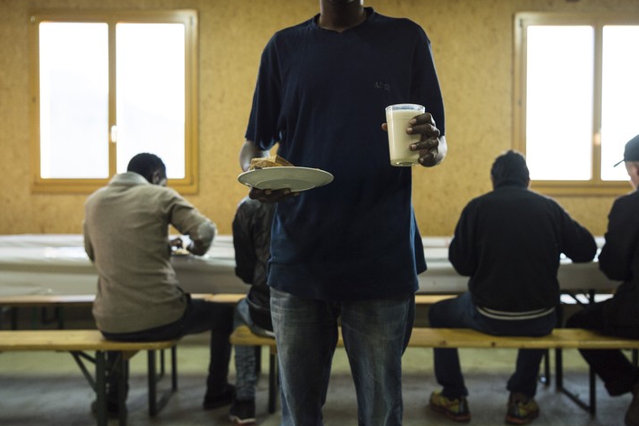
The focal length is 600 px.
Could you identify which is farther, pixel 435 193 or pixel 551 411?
pixel 435 193

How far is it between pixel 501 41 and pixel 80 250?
359 centimetres

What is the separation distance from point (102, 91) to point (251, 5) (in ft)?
4.61

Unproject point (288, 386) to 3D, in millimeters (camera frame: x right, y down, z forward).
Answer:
(-62, 351, 1221)

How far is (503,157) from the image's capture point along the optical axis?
2.54 m

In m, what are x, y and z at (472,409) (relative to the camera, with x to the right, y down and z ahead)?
(0.72, 0.93, 2.81)

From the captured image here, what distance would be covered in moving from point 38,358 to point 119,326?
1.76 meters

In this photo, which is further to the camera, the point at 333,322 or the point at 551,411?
the point at 551,411

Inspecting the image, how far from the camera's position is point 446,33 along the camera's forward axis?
4.97m

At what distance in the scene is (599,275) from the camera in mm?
2796

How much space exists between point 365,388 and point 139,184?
5.32ft

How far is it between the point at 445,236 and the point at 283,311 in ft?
12.8

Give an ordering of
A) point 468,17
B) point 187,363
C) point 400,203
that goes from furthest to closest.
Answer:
point 468,17, point 187,363, point 400,203

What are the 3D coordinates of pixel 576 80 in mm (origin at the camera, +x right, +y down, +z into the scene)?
(2122, -1098, 4911)

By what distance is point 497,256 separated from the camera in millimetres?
2454

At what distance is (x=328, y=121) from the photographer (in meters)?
1.18

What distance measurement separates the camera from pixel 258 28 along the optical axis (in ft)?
16.4

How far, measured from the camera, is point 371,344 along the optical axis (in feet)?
3.84

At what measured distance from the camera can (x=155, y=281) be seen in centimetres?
249

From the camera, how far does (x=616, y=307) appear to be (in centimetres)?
239

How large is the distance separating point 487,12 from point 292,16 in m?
1.61

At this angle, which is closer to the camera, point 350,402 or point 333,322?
point 333,322

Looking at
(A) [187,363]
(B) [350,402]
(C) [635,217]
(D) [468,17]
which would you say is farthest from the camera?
(D) [468,17]
